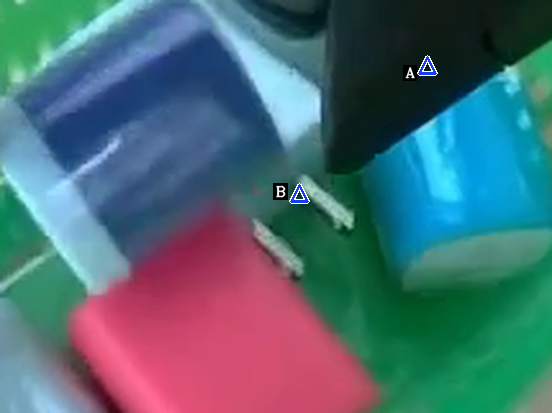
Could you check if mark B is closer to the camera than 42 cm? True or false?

true

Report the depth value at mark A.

7.7 cm

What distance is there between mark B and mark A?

9.2 cm

